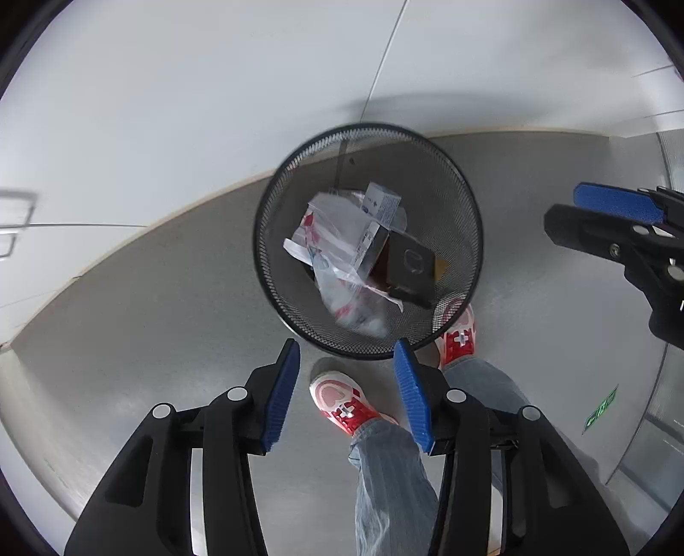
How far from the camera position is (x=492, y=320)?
0.486m

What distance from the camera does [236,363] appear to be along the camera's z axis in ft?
1.472

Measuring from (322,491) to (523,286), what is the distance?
0.695 metres

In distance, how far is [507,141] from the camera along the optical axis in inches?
16.99

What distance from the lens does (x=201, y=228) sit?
40.5 centimetres

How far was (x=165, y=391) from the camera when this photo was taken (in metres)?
0.445

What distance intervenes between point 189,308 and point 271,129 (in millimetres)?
342

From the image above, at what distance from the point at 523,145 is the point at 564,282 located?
350 millimetres

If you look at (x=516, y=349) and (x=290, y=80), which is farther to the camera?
(x=516, y=349)

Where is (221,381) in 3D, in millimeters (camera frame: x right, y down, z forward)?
(-238, 194, 452)

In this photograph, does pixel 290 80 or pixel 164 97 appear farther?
pixel 290 80

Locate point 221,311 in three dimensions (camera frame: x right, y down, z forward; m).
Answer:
(-0.216, 0.052, 0.432)

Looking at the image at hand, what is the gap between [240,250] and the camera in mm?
419

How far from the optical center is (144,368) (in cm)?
43.3

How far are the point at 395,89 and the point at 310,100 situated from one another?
100 mm

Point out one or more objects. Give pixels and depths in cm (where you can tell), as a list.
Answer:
- black mesh bin (368, 244)
- grey floor (149, 325): 42.1 cm
- dark cardboard box (411, 270)

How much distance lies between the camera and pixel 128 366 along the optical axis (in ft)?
1.406
